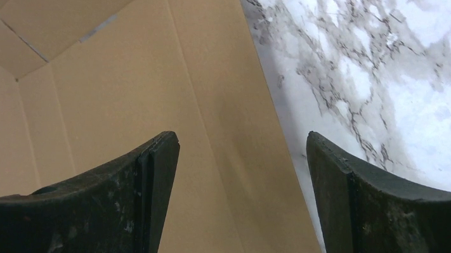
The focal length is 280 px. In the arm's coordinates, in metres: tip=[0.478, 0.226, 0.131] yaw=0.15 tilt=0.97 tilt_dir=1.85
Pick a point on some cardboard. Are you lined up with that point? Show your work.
Cardboard: pixel (156, 72)
Going straight down, the gripper lands at: (256, 134)
Gap right in the image ≈ -0.088 m
Gap up in the image ≈ 0.052 m
Image right, in the arm's axes = (cos(yaw), sin(yaw)) = (cos(0.15), sin(0.15)) = (0.989, 0.149)
Image up, in the arm's axes = (-sin(yaw), cos(yaw)) = (-0.149, 0.989)
Move = gap right * image right + gap up * image up = -0.088 * (0.989, 0.149) + 0.052 * (-0.149, 0.989) = (-0.095, 0.038) m
Target = tip + move = (0.478, 0.226) + (-0.095, 0.038) = (0.383, 0.264) m
Length of the move = sqrt((-0.095)^2 + 0.038^2) = 0.102 m
Lined up (within 0.02 m)? 0.102 >= 0.02, so no
